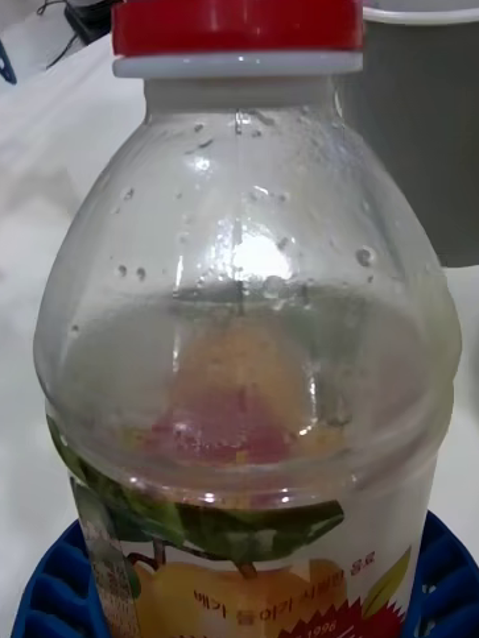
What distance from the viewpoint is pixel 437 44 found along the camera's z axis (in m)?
0.255

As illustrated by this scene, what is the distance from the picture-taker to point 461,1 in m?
0.406

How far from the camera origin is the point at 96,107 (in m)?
0.721

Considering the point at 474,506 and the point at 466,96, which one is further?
the point at 474,506

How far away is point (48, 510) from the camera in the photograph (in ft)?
1.376

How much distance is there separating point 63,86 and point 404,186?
605mm

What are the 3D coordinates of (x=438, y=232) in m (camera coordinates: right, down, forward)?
(0.152, -0.066, 0.396)

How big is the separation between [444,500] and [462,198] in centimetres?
20.6

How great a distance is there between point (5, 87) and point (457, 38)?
267.4 cm

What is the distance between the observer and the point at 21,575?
15.57 inches

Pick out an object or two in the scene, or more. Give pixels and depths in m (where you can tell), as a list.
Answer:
- red-capped bottle (252,352)
- gray bin (470,116): 0.292 m

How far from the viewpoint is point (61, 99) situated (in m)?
0.756

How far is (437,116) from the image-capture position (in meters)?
0.297

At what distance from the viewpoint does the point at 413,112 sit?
0.988ft

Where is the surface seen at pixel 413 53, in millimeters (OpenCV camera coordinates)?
(88, -134, 264)

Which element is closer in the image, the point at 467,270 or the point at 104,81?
the point at 467,270

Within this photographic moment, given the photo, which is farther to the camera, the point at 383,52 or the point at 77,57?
the point at 77,57

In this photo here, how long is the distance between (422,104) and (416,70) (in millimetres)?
24
